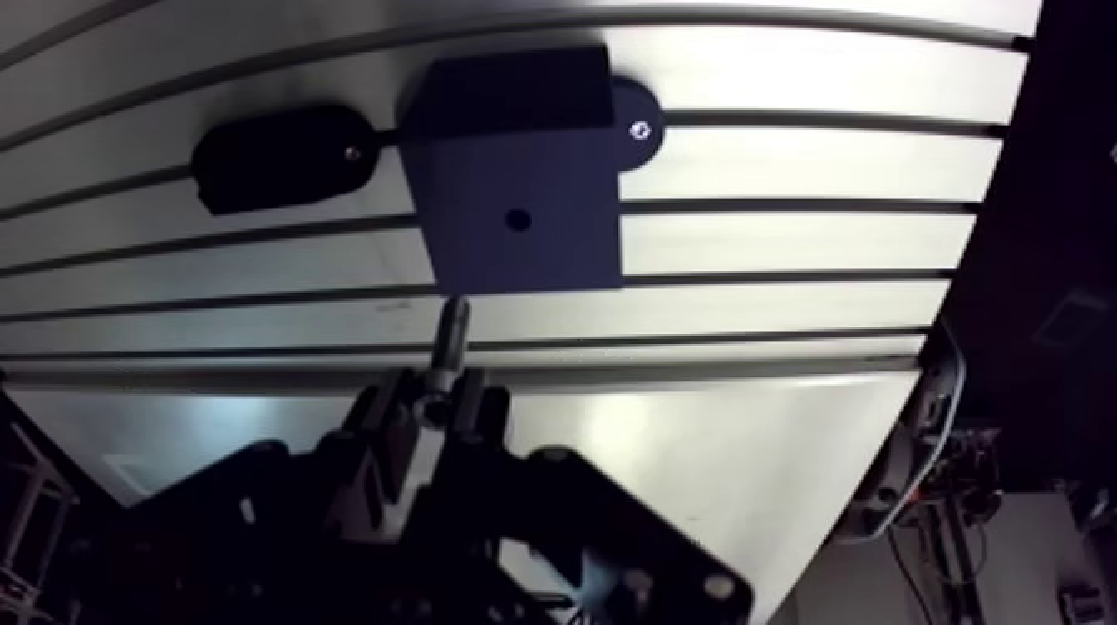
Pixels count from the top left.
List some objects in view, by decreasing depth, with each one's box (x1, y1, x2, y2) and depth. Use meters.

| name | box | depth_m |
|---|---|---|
| black plastic bracket | [191, 105, 381, 214] | 0.273 |
| dark blue block | [401, 47, 622, 294] | 0.211 |

